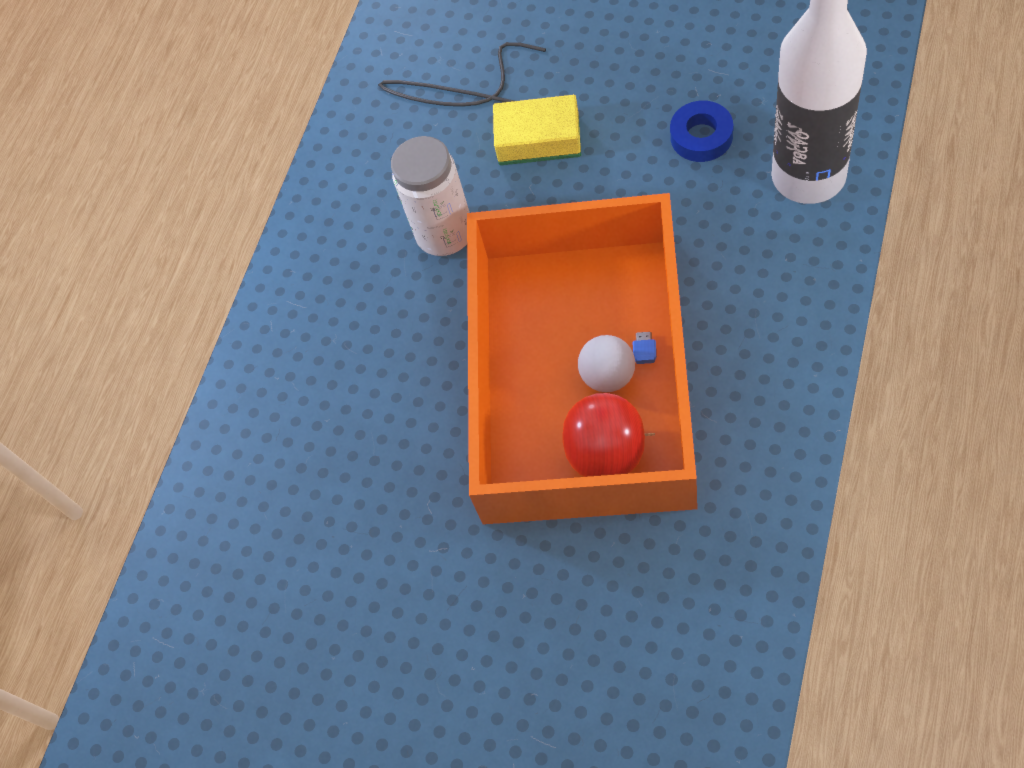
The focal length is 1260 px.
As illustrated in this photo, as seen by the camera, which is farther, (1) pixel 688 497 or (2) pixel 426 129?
(2) pixel 426 129

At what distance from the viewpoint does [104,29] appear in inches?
112.60

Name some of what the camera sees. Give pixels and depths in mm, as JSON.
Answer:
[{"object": "ball", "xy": [606, 363], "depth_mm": 1178}]

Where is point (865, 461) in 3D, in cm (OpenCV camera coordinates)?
(60.3, 13.2, 215.1)

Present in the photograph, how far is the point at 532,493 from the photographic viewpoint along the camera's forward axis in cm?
111.6

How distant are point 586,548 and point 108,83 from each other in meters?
2.057

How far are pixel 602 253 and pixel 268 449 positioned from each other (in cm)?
39.1

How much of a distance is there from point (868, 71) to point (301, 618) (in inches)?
32.23

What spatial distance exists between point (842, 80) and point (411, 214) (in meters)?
0.429

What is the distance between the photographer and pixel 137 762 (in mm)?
1128

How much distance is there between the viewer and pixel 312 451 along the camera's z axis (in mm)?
1242

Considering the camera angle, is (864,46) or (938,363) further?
(938,363)

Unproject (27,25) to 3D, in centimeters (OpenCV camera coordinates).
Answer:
(-111.4, -82.4, 290.0)

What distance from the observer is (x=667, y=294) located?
1261mm

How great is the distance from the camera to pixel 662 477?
1.098 metres

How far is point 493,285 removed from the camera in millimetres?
1294

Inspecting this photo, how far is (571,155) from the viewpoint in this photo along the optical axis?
135.0 cm

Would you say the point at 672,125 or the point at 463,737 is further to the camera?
the point at 672,125
